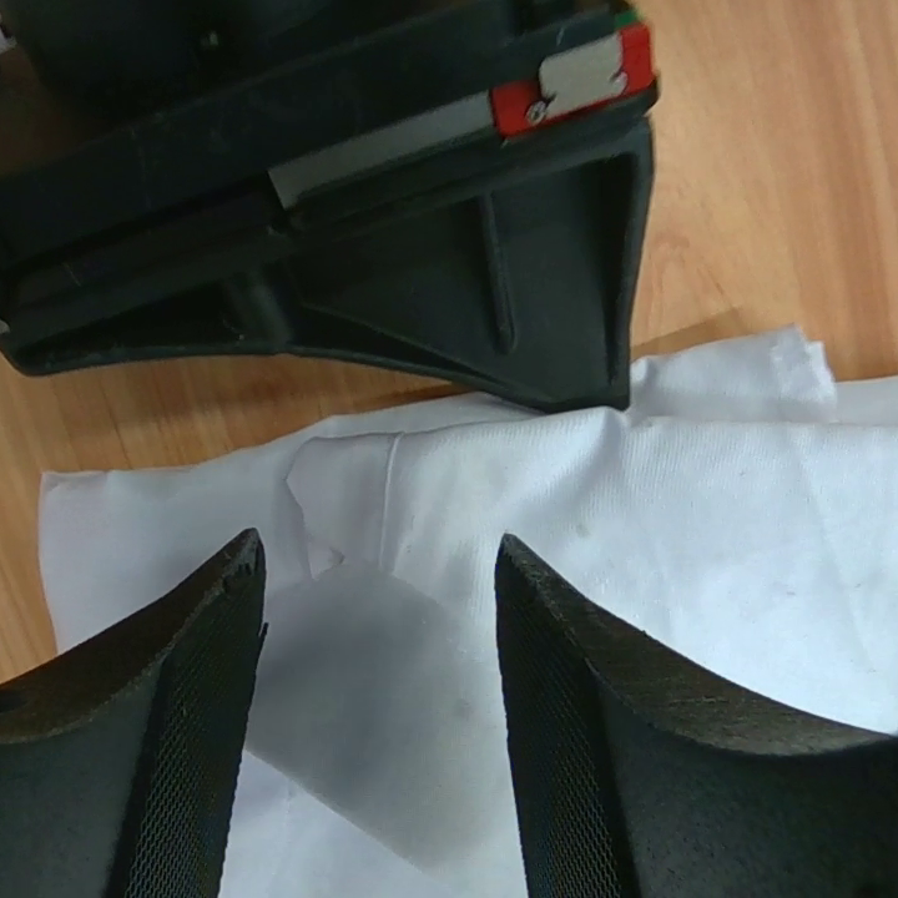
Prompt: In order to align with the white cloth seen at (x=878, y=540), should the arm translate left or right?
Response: Right, that's it.

